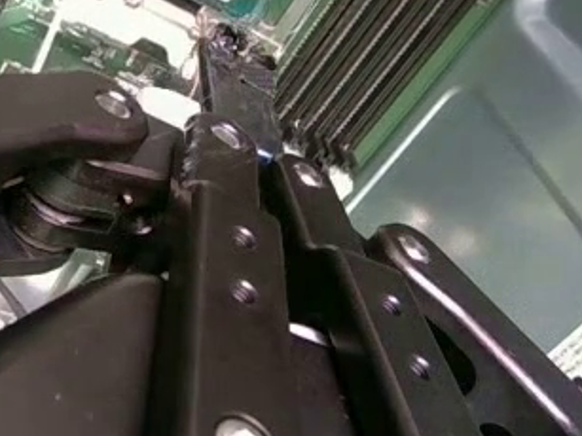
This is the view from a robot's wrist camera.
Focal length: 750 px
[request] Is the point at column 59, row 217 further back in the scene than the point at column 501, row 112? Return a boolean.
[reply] False
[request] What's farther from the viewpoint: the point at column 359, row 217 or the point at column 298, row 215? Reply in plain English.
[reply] That would be the point at column 359, row 217.
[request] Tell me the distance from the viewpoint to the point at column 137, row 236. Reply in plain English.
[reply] That's 4.6 in.
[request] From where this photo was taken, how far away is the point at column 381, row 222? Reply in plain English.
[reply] Around 10.1 in.
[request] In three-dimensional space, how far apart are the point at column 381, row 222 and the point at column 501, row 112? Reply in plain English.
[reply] Somewhere around 2.1 in.
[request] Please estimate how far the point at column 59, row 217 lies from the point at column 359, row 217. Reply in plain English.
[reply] My estimate is 6.8 in.
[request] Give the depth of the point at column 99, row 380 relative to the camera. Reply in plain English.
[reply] Looks like 2.8 in.
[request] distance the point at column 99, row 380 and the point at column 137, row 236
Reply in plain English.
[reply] Somewhere around 1.8 in.
